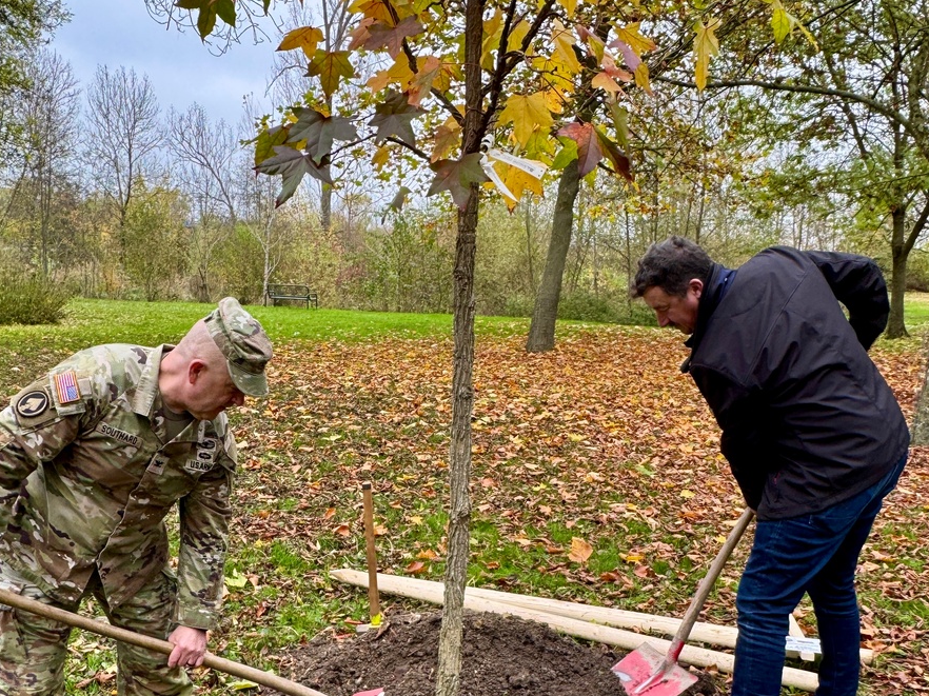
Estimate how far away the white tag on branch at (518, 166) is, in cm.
153.7
